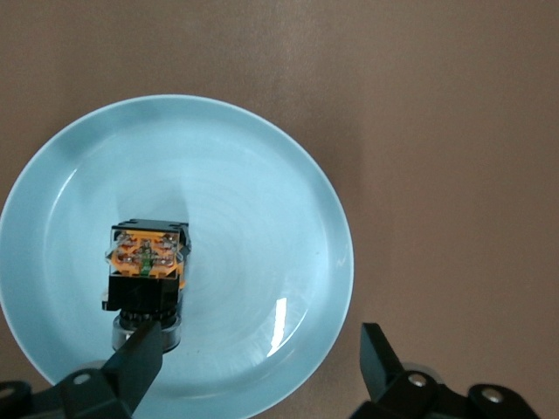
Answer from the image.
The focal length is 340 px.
The Euclidean distance from the point at (31,188) to the orange switch seen at (146,271) measures 7 cm.
Between the orange switch seen at (146,271) and the point at (227,348), the lens is nearest to the orange switch seen at (146,271).
The scene depth at the point at (154,366) is 14 cm.
Looking through the camera, the point at (424,333) is about 22 cm away.
Measured from the camera, the point at (274,341) is 20 cm away.
